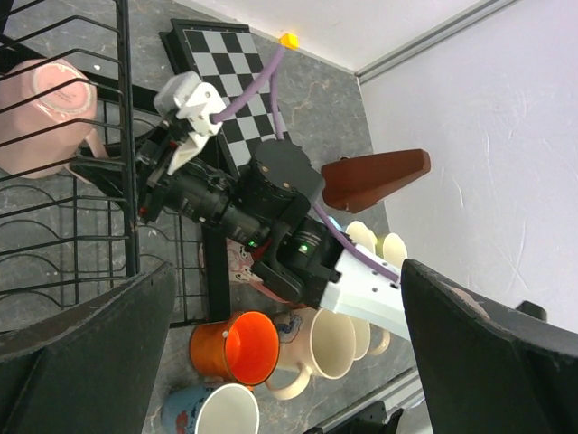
Which side of the pink cup near 69,104 is the inner side, facing the beige cup near 305,359, in the image, right or left?
[a] left
[b] right
Answer:
[b]
Which fits the blank to make this false, farther from or closer to: 'the orange cup near 236,344 is ___ the camera than the pink cup near 69,104'?
[a] closer to
[b] farther from
Answer:
[a]
From the camera's view, the beige cup near 305,359 is on which side of the pink cup near 69,104: right or left?
[a] right
[b] left
Answer:
[a]
The rack near 21,244 should sit in the middle of the final image. Trimming is not allowed, only adding canvas: which side, left or right?
[a] left
[b] right
Answer:
[a]
If a depth cutoff kept only the closer of the pink cup near 69,104 and the orange cup near 236,344, would the pink cup near 69,104 be cut out?
[a] yes
[b] no
Answer:
[b]
